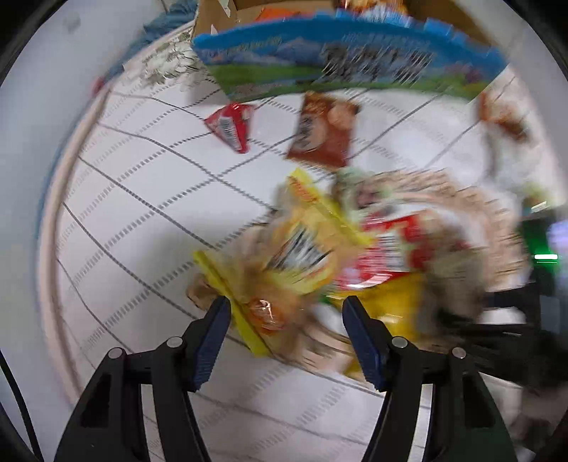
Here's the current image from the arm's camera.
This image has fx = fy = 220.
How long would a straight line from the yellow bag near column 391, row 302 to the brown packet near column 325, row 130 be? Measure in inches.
Just about 6.7 inches.
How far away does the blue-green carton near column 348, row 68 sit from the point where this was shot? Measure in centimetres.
Approximately 15.4 centimetres.
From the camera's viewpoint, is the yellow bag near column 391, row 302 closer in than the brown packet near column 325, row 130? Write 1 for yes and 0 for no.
1
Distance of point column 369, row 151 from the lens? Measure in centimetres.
The depth is 18.3 centimetres.
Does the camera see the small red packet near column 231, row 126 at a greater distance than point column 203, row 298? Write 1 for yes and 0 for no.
1
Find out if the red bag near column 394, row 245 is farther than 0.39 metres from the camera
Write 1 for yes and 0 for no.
0
